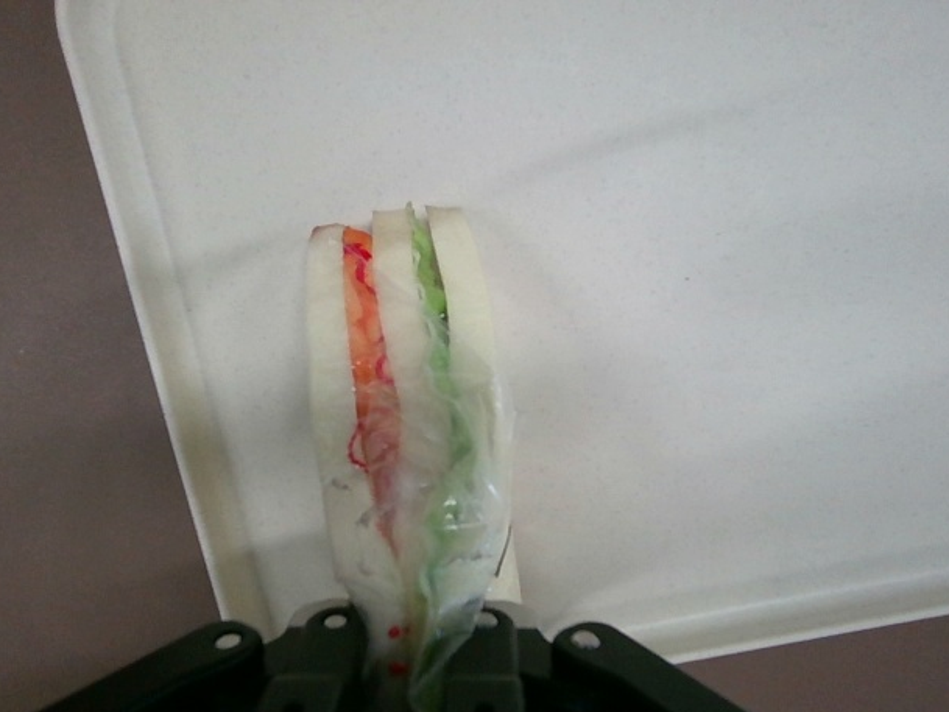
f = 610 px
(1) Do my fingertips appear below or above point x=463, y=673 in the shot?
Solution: Above
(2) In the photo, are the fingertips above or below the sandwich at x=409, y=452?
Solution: Below
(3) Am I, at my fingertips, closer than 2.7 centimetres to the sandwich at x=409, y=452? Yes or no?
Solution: No
